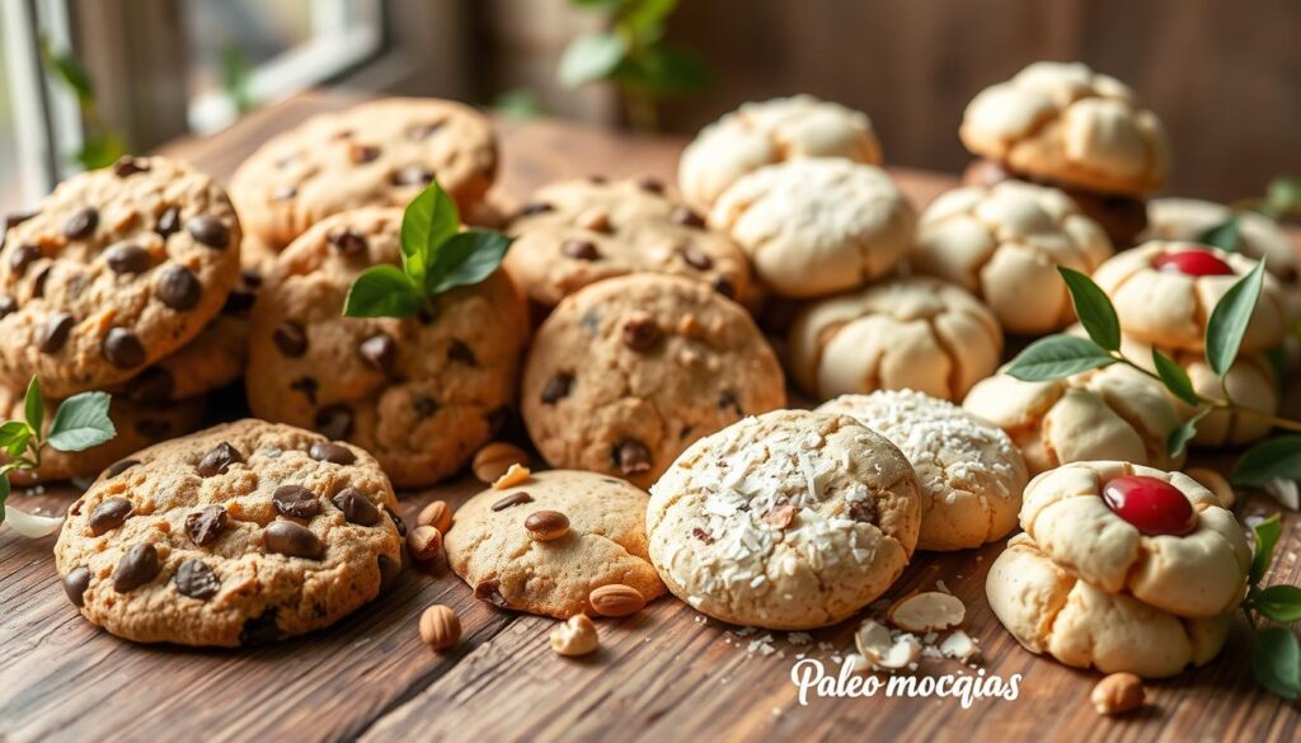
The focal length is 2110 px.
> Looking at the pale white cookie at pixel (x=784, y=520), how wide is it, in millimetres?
63 millimetres
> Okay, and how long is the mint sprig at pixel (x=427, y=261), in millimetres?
42 millimetres
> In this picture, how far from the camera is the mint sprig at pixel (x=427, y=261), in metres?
0.550 metres
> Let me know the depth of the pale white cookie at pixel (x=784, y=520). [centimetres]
48.6 centimetres
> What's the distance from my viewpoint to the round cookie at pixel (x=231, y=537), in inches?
19.4 inches
